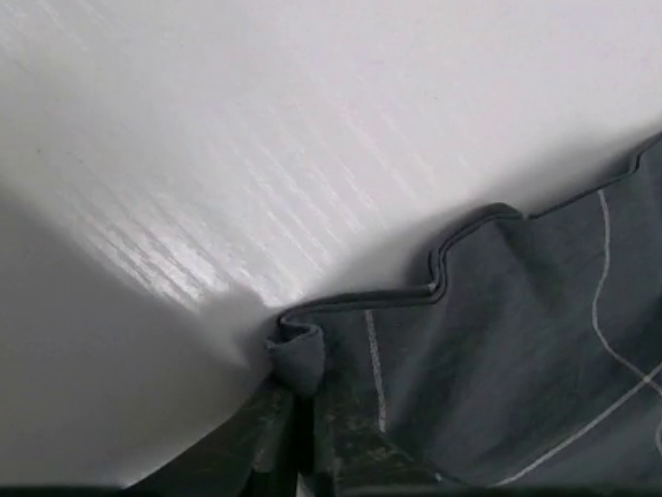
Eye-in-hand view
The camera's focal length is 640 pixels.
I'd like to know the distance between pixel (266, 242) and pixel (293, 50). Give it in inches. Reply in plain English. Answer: The distance from pixel (266, 242) to pixel (293, 50) is 1.6 in.
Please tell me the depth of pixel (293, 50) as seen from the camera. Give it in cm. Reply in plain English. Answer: Pixel (293, 50) is at a depth of 14.2 cm.
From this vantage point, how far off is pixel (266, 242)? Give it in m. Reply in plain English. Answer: The estimated depth of pixel (266, 242) from the camera is 0.144 m.
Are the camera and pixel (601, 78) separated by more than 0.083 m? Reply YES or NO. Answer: YES
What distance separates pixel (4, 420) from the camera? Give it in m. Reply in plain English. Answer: Pixel (4, 420) has a depth from the camera of 0.119 m.
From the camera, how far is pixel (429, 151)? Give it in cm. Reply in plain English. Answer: The z-distance from the camera to pixel (429, 151) is 16.6 cm.
